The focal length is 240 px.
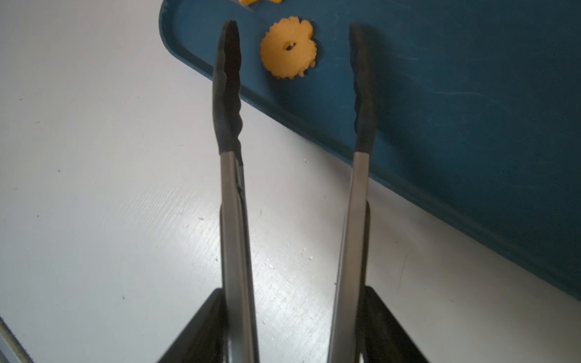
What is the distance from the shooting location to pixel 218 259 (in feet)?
0.603

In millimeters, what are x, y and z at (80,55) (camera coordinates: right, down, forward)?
(-197, -111, 216)

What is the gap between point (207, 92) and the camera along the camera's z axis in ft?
0.617

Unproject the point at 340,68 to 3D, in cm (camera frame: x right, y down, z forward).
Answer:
(3.4, -7.3, 16.2)

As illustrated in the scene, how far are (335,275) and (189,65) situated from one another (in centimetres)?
18.2

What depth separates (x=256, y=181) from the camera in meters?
0.179

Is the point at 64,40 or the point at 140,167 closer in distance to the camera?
the point at 140,167

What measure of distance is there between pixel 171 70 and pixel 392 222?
0.204 metres

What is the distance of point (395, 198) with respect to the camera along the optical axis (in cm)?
15.9

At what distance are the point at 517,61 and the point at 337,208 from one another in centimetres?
13.7

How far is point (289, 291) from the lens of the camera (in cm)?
17.2

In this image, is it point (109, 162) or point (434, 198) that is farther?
point (109, 162)

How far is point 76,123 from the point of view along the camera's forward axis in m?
0.215

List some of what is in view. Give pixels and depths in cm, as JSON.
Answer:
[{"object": "flower cookie", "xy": [288, 49], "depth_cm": 17.1}]

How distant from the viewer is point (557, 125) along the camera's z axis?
138 millimetres

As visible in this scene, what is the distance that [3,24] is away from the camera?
0.238 m

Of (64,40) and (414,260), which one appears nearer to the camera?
(414,260)

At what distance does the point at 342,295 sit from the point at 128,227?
192 millimetres
